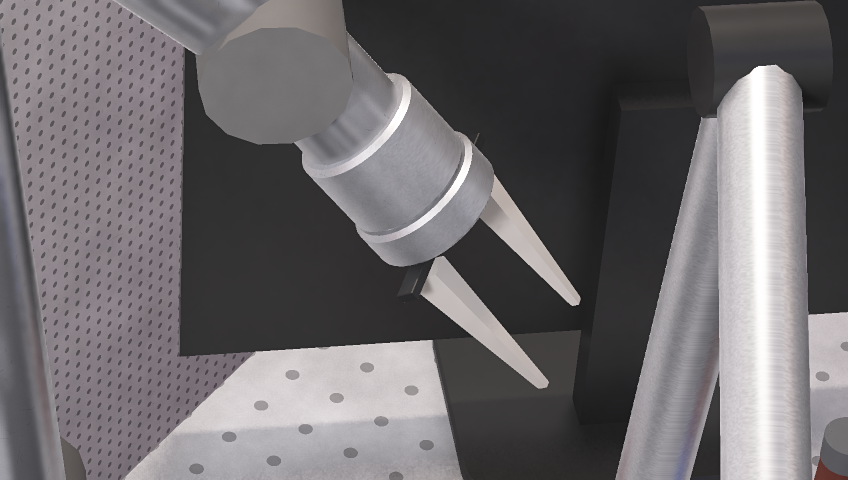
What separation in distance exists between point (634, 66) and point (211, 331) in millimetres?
321

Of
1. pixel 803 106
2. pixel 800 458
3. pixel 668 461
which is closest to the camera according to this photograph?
pixel 800 458

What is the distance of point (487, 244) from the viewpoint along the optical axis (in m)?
2.094

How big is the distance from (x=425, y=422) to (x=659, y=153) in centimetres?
27.5

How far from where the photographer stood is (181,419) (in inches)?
109.83

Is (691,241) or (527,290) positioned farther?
(527,290)

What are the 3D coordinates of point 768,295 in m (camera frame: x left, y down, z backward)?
(-0.160, 0.026, -1.556)

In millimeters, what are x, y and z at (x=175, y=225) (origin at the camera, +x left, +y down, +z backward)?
(195, -11, -2627)

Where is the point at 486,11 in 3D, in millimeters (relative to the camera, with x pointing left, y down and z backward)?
(-37, -134, -1964)

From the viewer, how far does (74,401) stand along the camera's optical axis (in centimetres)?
260.6

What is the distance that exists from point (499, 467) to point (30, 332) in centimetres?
46.2

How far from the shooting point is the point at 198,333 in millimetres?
2107

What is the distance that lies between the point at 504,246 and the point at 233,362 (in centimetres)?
76.9

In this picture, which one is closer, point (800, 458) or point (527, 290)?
point (800, 458)

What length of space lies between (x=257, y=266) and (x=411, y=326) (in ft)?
0.386

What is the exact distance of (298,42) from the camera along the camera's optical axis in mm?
1672

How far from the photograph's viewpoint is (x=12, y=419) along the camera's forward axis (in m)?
1.805

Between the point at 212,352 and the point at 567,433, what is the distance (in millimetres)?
240

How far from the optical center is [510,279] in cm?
211.8

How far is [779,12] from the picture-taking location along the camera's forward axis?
163.5cm

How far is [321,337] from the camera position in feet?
6.978

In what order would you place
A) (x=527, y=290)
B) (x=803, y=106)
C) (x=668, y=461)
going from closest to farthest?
(x=803, y=106) → (x=668, y=461) → (x=527, y=290)
